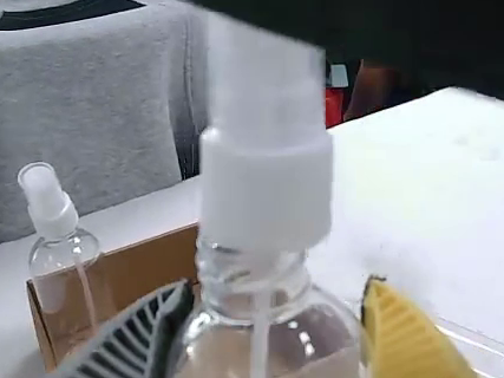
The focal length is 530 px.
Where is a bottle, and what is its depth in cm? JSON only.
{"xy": [67, 273], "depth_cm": 31.4}
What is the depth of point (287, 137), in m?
0.080
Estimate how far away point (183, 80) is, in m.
0.564
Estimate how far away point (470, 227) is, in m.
0.466
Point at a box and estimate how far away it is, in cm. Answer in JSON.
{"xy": [159, 261], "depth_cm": 38.7}
